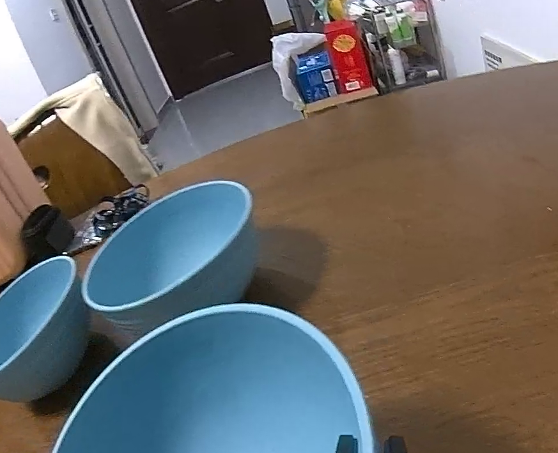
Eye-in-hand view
Estimate the camera's range to the surface at (523, 446).
0.196 metres.
Not the pixel distance, the real one: how far is the surface at (121, 48) from the surface at (530, 353)?
4.472 metres.
Nearer to camera: the surface at (530, 353), or the surface at (121, 48)?
The surface at (530, 353).
Along the viewing direction, how far away is the surface at (102, 140)?
0.813 metres.
Going by depth from the camera, is the surface at (153, 101) the nearer one relative to the surface at (93, 68)?
No.
